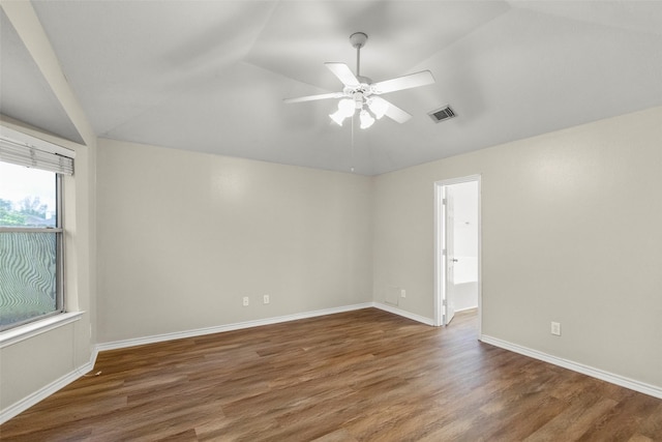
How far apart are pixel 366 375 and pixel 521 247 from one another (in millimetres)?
2195

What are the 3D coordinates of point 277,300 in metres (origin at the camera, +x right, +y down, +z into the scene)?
(-0.78, 1.16, 4.38)

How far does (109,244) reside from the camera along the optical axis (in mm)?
3320

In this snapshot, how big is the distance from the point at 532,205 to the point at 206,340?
4.04m

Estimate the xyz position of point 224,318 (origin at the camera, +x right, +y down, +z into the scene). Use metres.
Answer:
(-1.40, 1.28, 3.97)

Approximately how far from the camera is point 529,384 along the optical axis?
2.61 meters

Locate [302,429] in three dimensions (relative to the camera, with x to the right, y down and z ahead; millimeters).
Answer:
(-190, 1391, 2012)

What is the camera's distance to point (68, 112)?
221 centimetres

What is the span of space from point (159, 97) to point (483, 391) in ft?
12.9

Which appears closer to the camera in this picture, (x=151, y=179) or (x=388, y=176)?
(x=151, y=179)

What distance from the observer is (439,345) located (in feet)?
11.6

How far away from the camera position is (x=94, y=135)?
10.4 feet

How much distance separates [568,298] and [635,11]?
2401mm

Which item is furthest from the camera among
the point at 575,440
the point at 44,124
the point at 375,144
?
the point at 375,144

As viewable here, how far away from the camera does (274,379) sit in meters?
2.69

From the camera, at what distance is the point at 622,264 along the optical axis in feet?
8.73

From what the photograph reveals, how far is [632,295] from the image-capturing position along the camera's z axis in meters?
2.61

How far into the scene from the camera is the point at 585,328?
286 centimetres

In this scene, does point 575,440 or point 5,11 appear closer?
point 5,11

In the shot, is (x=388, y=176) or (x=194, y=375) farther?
(x=388, y=176)

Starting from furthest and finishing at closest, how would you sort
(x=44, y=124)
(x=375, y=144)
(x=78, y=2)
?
(x=375, y=144) → (x=44, y=124) → (x=78, y=2)

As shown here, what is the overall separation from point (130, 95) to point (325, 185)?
2812mm

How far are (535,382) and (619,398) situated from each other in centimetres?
56
